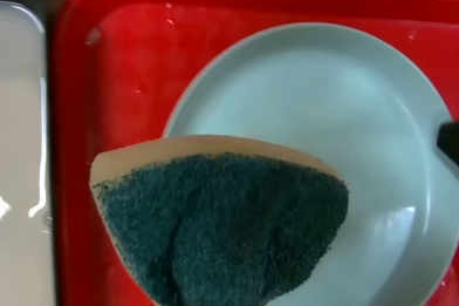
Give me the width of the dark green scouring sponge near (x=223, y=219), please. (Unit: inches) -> 1.6 in
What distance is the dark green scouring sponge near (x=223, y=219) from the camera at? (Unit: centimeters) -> 7.7 cm
